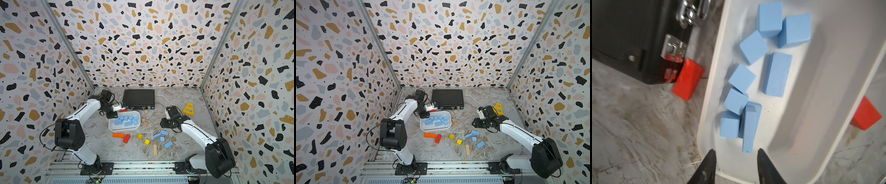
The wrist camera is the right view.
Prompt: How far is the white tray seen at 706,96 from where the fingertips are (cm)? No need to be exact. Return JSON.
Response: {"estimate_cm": 7}

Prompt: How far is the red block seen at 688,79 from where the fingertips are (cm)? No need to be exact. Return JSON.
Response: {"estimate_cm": 13}

